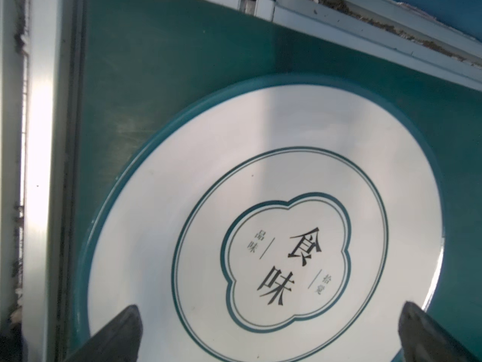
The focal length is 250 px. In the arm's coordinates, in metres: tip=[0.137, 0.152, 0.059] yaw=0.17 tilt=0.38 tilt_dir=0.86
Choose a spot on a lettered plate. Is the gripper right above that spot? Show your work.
Lettered plate: pixel (266, 232)
Where the gripper would land: (239, 245)
Gap right in the picture ≈ 0.015 m
Gap up in the picture ≈ 0.005 m
Picture right, in the arm's axes = (cos(yaw), sin(yaw)) = (cos(0.17), sin(0.17)) = (0.986, 0.169)
Picture up, in the arm's axes = (-sin(yaw), cos(yaw)) = (-0.169, 0.986)
Move = gap right * picture right + gap up * picture up = 0.015 * (0.986, 0.169) + 0.005 * (-0.169, 0.986) = (0.014, 0.007) m
Goal = tip + move = (0.137, 0.152) + (0.014, 0.007) = (0.151, 0.159) m
Distance to move = sqrt(0.014^2 + 0.007^2) = 0.016 m
Lined up (within 0.02 m)? 0.016 < 0.02, so yes
